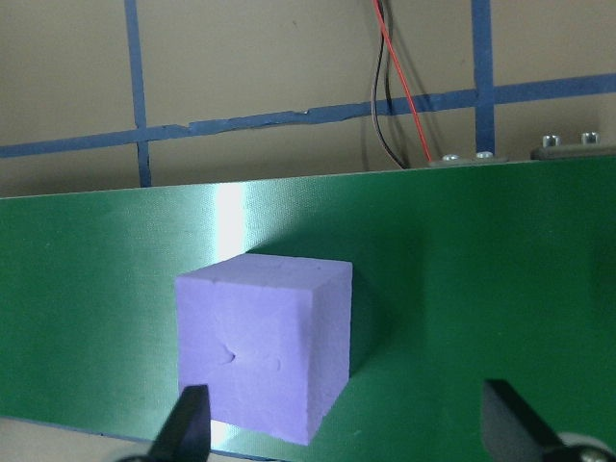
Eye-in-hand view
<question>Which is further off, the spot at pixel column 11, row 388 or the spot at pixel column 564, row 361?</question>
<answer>The spot at pixel column 11, row 388.</answer>
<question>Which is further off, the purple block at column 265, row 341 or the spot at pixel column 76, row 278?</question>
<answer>The spot at pixel column 76, row 278.</answer>
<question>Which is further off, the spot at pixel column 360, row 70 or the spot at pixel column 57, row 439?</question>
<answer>The spot at pixel column 57, row 439.</answer>
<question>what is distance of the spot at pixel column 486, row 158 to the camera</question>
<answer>0.253 metres.</answer>
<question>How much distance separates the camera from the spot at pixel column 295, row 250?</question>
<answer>0.227 metres.</answer>
